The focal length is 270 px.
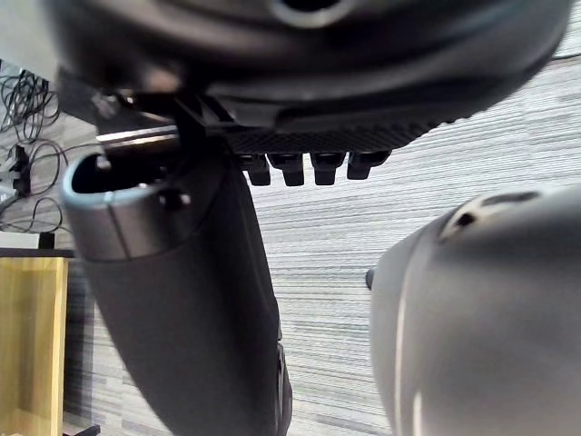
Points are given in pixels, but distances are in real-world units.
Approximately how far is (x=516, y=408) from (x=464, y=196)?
475 millimetres

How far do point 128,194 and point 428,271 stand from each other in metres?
0.133

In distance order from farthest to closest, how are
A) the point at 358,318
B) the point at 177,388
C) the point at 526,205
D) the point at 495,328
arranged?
the point at 358,318
the point at 526,205
the point at 495,328
the point at 177,388

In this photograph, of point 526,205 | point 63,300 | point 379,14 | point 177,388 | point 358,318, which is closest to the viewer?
point 379,14

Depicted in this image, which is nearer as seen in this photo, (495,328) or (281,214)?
(495,328)

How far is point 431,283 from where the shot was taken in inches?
5.01

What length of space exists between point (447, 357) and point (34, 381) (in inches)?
41.64

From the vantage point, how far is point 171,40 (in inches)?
1.46

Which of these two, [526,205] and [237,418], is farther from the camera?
[526,205]

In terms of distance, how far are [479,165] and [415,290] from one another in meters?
0.457

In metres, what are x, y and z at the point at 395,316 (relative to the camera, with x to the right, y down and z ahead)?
(0.050, 0.048, 0.139)

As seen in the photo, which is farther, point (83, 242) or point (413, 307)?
point (413, 307)

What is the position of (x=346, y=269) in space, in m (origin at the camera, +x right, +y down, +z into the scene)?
(0.098, 0.097, 0.551)

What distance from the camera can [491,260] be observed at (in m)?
0.118

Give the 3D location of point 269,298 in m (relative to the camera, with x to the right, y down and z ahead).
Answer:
(-0.008, 0.023, 0.080)

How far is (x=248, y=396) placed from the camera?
65 mm

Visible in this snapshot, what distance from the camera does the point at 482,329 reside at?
99 millimetres

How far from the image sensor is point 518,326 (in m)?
0.094

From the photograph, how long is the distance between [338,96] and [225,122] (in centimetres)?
2.3

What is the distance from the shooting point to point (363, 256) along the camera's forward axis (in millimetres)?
541

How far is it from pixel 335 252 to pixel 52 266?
78.4 cm

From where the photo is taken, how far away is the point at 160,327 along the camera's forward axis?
0.159 ft

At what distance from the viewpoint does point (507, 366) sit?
0.088 meters
